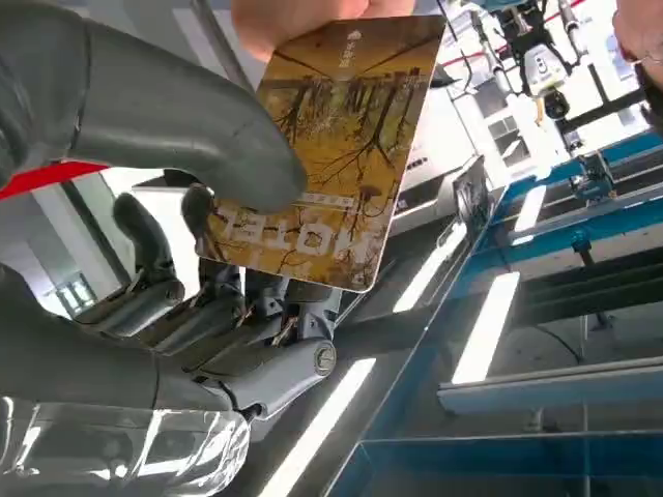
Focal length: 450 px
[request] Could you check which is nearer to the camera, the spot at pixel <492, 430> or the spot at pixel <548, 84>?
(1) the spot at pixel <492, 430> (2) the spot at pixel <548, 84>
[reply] 1
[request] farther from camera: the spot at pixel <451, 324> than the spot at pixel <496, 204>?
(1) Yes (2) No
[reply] 2
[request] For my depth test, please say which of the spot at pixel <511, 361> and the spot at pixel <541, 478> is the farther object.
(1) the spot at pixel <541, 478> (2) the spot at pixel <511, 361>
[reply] 2
